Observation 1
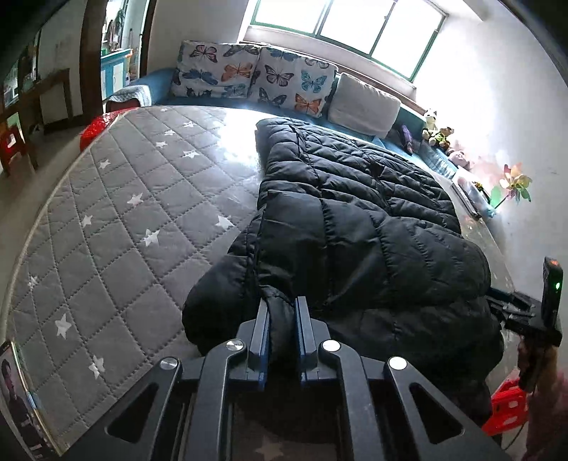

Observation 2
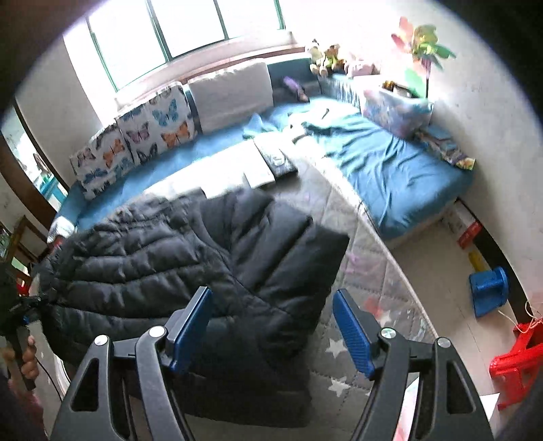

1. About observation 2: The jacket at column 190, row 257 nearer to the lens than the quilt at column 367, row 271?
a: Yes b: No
a: Yes
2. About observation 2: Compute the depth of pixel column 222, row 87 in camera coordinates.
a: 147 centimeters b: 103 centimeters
b: 103 centimeters
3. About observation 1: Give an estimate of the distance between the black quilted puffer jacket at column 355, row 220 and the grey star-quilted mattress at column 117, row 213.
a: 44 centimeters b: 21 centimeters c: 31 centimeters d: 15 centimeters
c: 31 centimeters
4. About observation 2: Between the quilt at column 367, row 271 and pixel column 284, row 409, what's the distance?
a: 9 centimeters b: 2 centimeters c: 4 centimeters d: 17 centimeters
d: 17 centimeters
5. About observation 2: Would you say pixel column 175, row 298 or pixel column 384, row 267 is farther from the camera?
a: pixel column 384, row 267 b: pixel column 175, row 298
a: pixel column 384, row 267
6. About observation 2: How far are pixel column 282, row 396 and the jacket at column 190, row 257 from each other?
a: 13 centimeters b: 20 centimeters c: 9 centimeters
a: 13 centimeters
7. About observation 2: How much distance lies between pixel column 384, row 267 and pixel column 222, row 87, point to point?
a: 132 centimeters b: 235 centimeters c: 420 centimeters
a: 132 centimeters
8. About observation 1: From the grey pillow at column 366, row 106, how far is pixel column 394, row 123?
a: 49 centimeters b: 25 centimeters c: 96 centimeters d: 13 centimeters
a: 49 centimeters
